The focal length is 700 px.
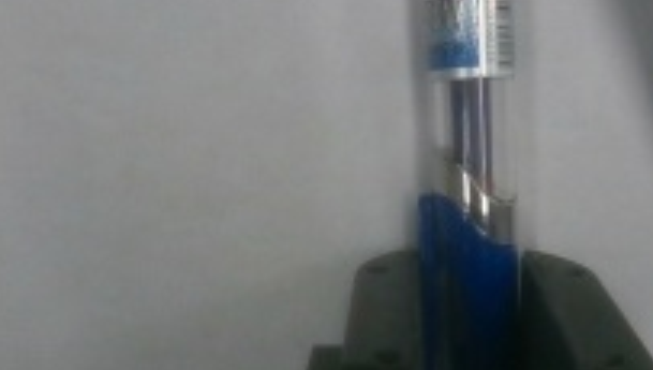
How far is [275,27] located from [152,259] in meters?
0.038

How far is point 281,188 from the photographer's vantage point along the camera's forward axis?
0.105 m

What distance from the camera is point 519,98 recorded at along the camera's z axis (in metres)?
0.103

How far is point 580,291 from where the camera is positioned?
0.253 feet

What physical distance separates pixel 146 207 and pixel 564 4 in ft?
0.221

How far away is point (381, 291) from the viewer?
0.080 meters

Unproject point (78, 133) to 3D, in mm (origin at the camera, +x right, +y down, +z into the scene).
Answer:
(-35, -7, 105)

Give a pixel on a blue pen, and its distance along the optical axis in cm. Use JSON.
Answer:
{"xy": [464, 69], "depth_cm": 8.7}

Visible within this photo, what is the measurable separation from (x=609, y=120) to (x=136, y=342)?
0.079 meters

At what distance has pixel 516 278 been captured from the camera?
83 millimetres

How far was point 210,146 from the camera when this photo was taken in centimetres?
10.5

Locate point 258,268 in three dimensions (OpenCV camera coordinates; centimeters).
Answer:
(-1.0, 1.3, 10.6)

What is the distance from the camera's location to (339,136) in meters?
0.104

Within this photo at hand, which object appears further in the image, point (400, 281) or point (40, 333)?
point (40, 333)

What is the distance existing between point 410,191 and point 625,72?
0.120ft

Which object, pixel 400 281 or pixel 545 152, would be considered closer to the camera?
pixel 400 281

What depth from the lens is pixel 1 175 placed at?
10.6 cm
